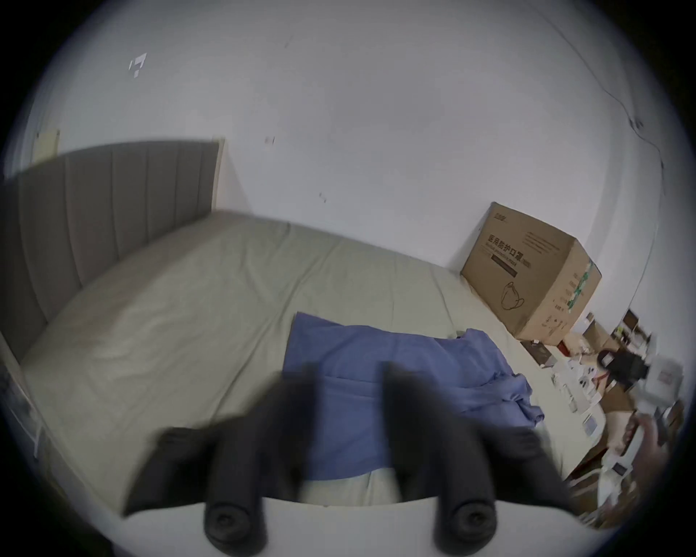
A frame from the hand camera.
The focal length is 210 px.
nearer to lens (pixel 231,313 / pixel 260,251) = pixel 231,313
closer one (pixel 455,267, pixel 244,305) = pixel 244,305
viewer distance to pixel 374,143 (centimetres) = 84
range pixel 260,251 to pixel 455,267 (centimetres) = 112
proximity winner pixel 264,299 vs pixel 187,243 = pixel 264,299
